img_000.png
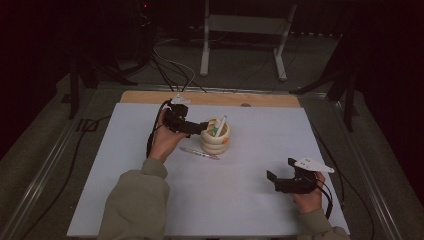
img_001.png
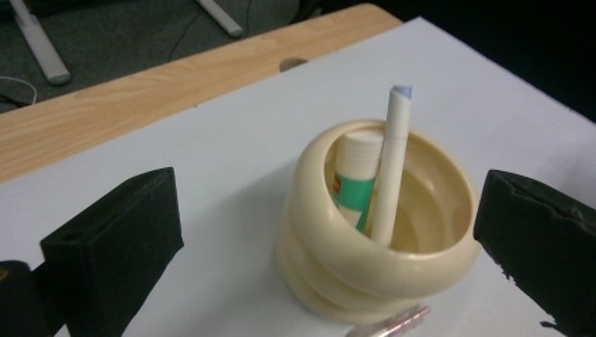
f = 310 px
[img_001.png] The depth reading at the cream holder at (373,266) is 13 centimeters.
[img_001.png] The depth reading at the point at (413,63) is 41 centimeters.
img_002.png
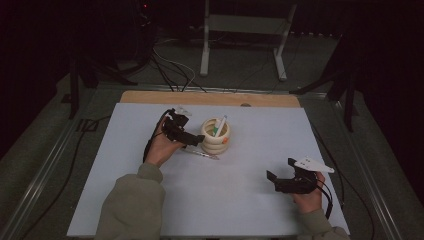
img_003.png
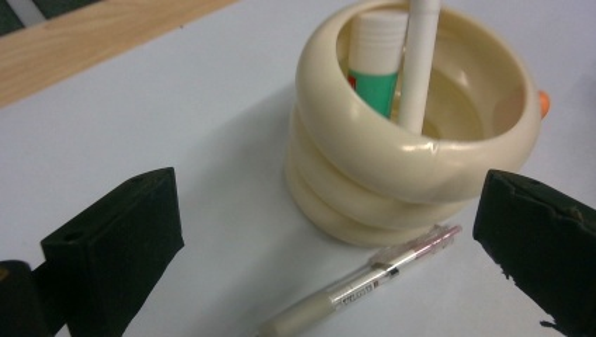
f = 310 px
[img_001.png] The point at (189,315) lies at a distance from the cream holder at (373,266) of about 12 centimeters.
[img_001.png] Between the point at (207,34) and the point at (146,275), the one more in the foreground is the point at (146,275).
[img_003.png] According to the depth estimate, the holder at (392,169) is 11 centimeters from the camera.
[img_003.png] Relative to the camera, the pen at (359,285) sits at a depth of 16 centimeters.
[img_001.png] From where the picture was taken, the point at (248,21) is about 156 centimeters away.
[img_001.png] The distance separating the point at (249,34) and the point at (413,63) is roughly 126 centimeters.
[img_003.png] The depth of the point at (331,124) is 11 centimeters.
